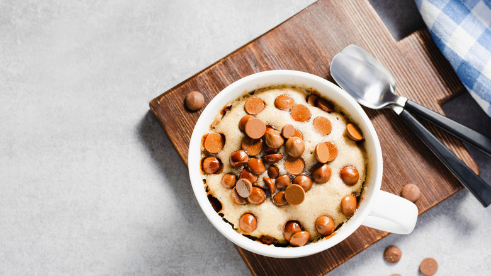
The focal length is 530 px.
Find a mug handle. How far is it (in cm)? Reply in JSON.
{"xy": [392, 214], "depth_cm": 28.2}
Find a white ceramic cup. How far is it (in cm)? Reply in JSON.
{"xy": [372, 200], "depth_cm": 27.5}
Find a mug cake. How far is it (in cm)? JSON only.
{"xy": [283, 166], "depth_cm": 28.2}
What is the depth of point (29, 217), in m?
0.378
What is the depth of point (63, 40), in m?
0.385
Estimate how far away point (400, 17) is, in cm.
38.4
